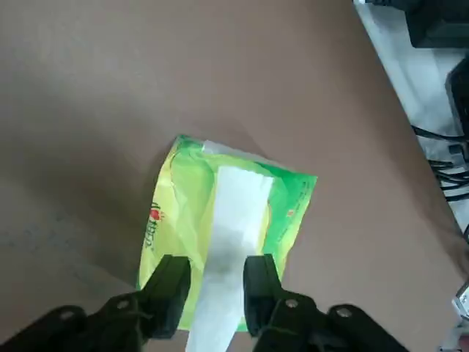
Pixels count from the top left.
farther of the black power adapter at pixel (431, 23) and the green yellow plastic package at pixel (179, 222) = black power adapter
